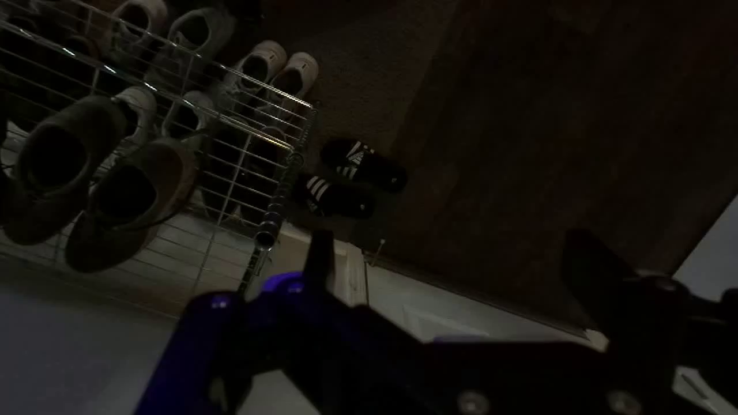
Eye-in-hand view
[request] Estimate the distance between the camera and the point at (403, 25). A rough figure will do.
[reply] around 1059 mm
[request] Which is at a greater distance from the camera, the point at (67, 391) or the point at (591, 31)?
[reply] the point at (591, 31)
[request] What's the range from the camera to the point at (376, 301)? A rough figure will do.
[reply] around 1172 mm
[request] I want to know how far the point at (511, 294) is from the camera. A rough figure will do.
[reply] around 1484 mm
